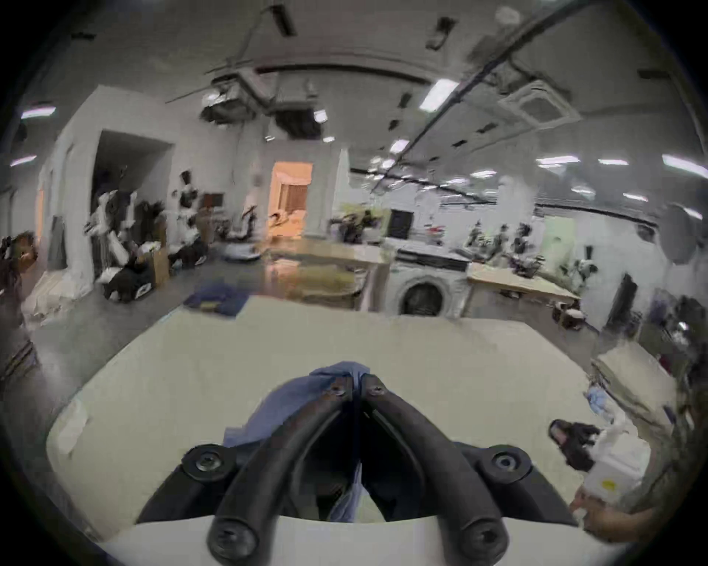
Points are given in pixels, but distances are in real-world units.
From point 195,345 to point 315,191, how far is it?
5.975 m

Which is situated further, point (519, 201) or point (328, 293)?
point (519, 201)

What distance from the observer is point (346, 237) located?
2.682 meters

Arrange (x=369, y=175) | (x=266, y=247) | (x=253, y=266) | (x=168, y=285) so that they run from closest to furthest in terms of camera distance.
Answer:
(x=266, y=247), (x=168, y=285), (x=253, y=266), (x=369, y=175)

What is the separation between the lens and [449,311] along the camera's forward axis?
1.499 meters

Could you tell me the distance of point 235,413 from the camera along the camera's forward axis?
0.377m

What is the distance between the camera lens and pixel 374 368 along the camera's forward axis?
0.631 m

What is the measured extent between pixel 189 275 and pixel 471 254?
7.052 metres

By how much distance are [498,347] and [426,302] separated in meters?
0.729

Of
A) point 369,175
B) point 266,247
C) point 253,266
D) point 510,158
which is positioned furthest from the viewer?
point 369,175

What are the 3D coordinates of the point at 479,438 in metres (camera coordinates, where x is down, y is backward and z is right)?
(0.396, -0.378, 0.320)

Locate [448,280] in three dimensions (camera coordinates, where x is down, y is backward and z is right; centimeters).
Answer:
(-2.5, -139.8, 66.9)

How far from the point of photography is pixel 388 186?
7578mm

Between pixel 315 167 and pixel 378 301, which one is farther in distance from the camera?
pixel 315 167

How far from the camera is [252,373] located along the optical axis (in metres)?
0.515

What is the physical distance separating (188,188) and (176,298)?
6.139 feet

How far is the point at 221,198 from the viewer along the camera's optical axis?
434.3 cm

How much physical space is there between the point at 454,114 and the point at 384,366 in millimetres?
8191

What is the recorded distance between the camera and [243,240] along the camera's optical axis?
3421 mm

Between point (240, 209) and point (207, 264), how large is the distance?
266.3 centimetres

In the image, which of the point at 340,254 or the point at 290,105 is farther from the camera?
the point at 290,105

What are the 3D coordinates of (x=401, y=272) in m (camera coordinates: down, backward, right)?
(-0.075, -1.375, 0.316)

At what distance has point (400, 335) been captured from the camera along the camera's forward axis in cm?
85.4
